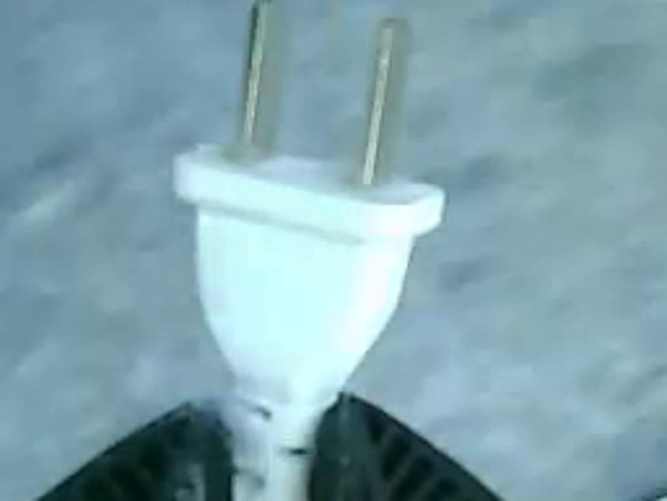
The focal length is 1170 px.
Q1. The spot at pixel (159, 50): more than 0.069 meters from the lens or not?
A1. yes

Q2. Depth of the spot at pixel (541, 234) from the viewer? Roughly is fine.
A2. 0.18 meters, roughly.

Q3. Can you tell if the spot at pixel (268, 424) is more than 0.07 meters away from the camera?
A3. yes

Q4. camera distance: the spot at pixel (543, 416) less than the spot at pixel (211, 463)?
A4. no

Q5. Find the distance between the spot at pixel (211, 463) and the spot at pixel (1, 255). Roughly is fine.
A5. Just about 0.08 meters.

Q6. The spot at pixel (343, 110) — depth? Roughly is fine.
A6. The camera is 0.17 meters from the spot at pixel (343, 110).

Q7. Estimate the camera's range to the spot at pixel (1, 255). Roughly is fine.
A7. That's 0.18 meters.

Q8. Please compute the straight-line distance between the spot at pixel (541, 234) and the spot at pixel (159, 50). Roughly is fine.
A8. I get 0.06 meters.

